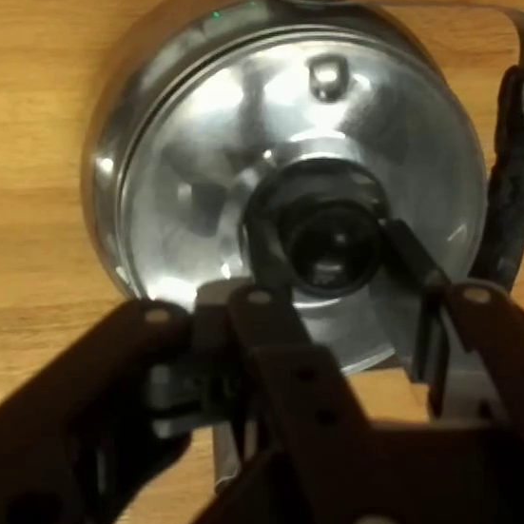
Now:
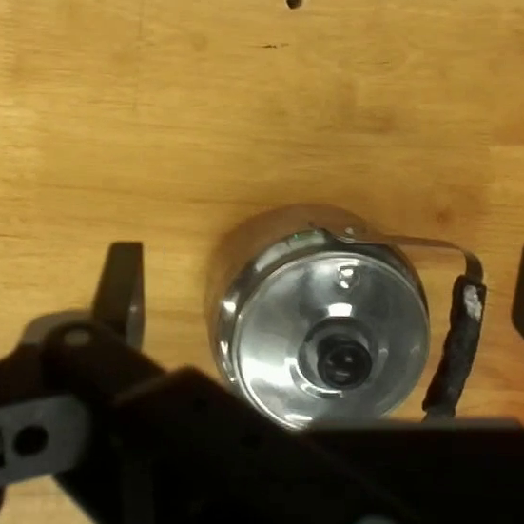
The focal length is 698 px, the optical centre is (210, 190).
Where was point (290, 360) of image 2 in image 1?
[229, 252]
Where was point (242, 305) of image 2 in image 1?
[123, 157]
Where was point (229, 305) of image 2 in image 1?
[106, 162]
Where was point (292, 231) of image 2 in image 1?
[209, 9]
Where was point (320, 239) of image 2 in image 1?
[262, 11]
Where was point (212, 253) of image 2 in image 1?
[91, 85]
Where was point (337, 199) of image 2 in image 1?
out of view
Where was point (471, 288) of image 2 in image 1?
out of view
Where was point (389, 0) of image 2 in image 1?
out of view
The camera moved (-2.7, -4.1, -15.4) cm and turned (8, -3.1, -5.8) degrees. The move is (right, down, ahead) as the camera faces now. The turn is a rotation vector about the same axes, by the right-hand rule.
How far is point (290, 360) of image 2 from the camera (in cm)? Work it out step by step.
Match in image 1: (229, 252)
Lens distortion: small
With the camera's turn undone = (229, 252) rotated by (-8, 3.1, 5.8) degrees = (256, 356)
Disparity in x = 256 − 290 = -34 px
Pixels from centre = 256 − 210 = 46 px
Depth = (focal length × move right − pixels from centre × move ahead) ÷ disparity = (698 × (-2.7) − 46 × (-15.4)) ÷ (-34) = (-1884.6 − (-708.4)) ÷ (-34) = -1176.2 ÷ (-34) = 34.6 cm
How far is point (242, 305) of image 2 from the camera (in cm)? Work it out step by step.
Match in image 1: (123, 157)
Lens distortion: small
With the camera's turn undone = (123, 157) rotated by (-8, 3.1, 5.8) degrees = (160, 248)
Disparity in x = 160 − 242 = -82 px
Pixels from centre = 160 − 210 = -50 px
Depth = (focal length × move right − pixels from centre × move ahead) ÷ disparity = (698 × (-2.7) − (-50) × (-15.4)) ÷ (-82) = (-1884.6 − 770) ÷ (-82) = -2654.6 ÷ (-82) = 32.4 cm
